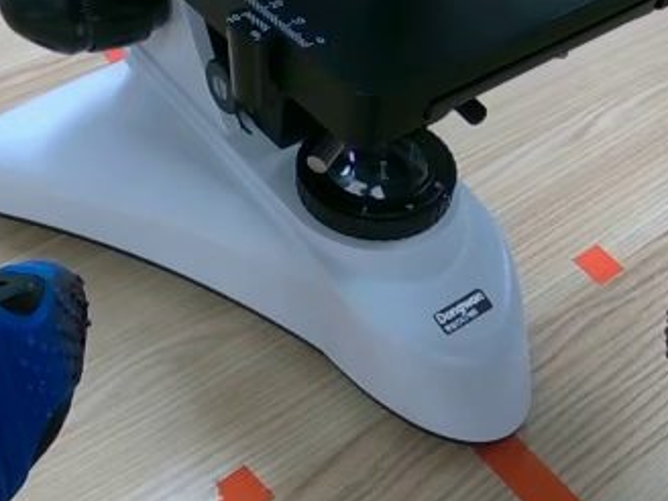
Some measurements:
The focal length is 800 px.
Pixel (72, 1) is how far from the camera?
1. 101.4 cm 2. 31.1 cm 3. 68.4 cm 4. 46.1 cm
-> 2
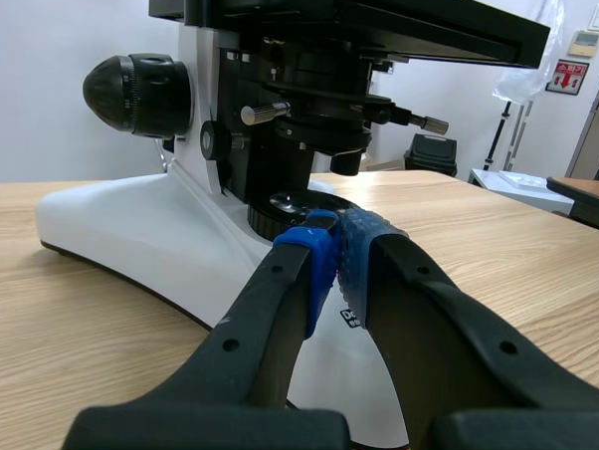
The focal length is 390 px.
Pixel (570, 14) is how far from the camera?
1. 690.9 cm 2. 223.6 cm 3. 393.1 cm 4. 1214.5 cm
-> 2
